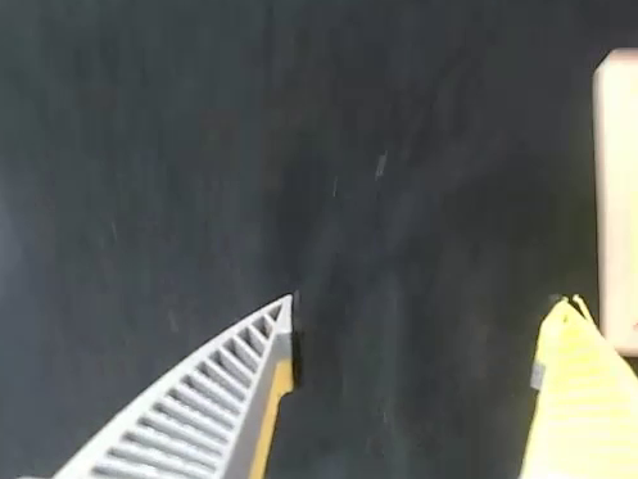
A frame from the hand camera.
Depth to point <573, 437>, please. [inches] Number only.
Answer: 3.4
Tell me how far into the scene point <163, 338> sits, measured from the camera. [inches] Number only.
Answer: 9.9
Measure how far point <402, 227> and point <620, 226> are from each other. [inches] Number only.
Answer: 3.4
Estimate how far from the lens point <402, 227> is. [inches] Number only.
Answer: 9.6
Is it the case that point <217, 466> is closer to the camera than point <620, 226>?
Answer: Yes
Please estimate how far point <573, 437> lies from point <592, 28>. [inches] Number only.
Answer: 8.1
